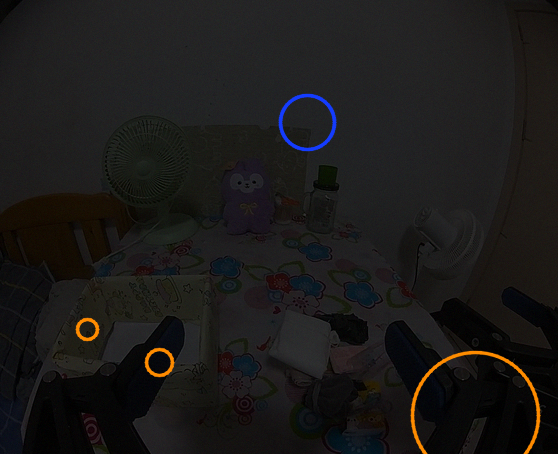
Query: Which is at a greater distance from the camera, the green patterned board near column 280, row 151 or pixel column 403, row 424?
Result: the green patterned board near column 280, row 151
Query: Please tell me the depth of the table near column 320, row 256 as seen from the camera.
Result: 22.5 inches
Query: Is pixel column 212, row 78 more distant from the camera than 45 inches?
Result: no
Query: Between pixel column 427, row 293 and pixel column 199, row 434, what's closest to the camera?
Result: pixel column 199, row 434
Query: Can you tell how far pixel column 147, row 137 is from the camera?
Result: 17.1 inches
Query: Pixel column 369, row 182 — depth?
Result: 31.4 inches
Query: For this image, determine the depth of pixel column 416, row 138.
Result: 29.2 inches
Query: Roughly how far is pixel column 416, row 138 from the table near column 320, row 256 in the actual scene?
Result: 23.4 inches
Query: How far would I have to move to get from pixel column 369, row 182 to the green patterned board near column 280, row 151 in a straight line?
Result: 12.9 inches
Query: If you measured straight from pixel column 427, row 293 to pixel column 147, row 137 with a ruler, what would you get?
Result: 55.8 inches
